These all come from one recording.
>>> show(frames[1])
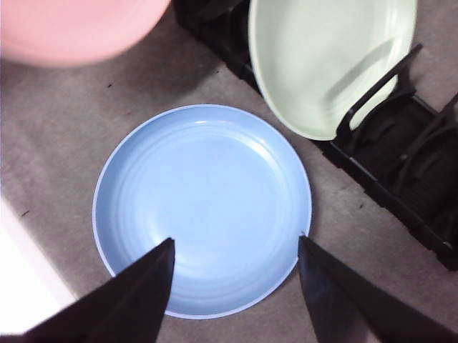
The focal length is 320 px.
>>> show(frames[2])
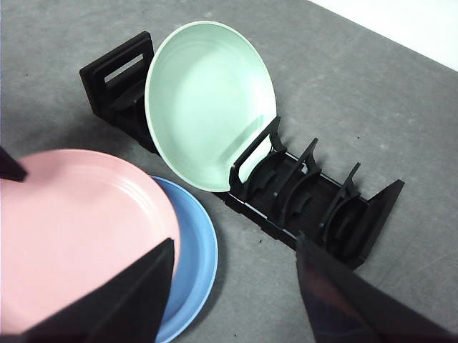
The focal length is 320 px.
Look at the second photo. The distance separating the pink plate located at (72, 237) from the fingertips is 252mm.
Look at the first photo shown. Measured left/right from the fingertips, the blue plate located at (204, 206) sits 30mm left.
